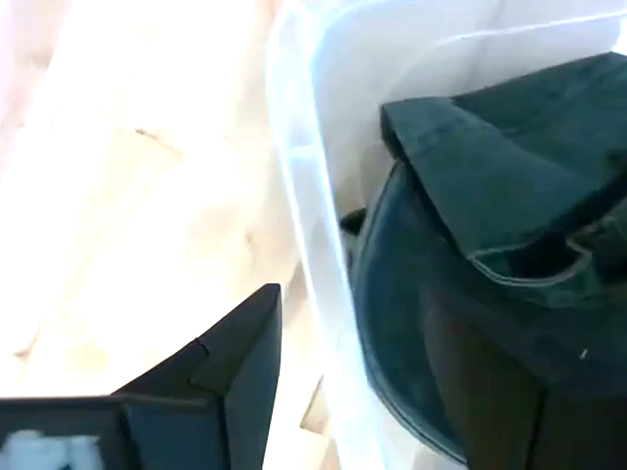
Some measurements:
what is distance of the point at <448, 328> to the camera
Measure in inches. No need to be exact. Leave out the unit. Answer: 3
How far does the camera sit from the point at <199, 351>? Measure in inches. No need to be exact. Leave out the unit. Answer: 3
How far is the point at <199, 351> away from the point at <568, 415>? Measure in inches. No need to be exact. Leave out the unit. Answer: 2
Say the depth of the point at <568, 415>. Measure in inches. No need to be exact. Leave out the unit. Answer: 2
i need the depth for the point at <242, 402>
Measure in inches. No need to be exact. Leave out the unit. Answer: 3
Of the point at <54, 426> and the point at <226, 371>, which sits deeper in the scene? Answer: point at <226, 371>
